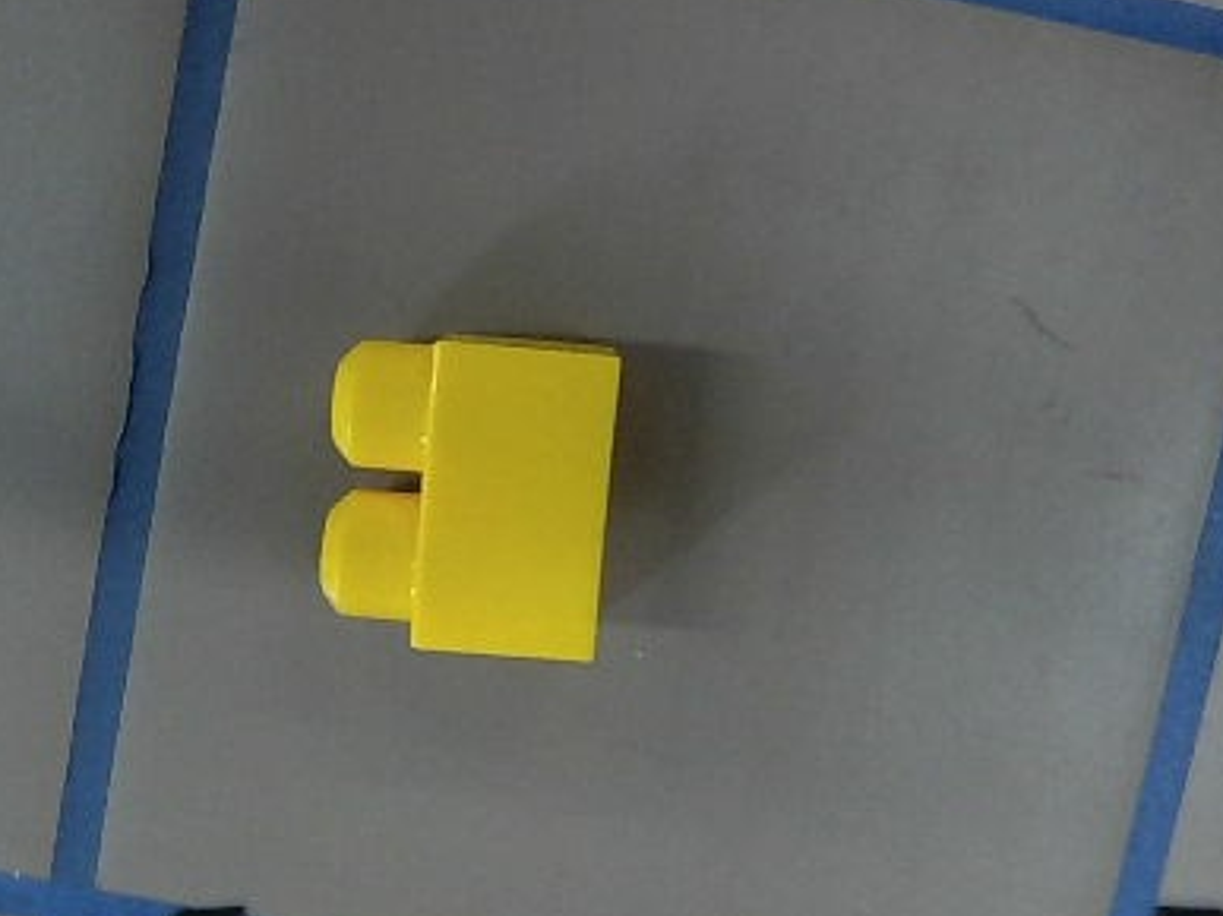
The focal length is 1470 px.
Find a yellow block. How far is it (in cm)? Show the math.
Position in the image: (485, 557)
Endpoints: (454, 648), (479, 340)
Size in pixels = sqrt((479 - 454)^2 + (648 - 340)^2) = 309 px
Physical size: about 6.0 cm
Depth = focal length * physical size / size in pixels = 1470 * 6.0 / 309 = 28.5 cm
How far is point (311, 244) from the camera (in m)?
0.287
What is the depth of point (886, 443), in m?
0.293
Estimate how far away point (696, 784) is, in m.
0.305
